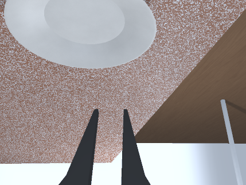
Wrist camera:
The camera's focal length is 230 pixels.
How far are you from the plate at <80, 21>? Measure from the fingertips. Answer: Close to 0.176 meters.
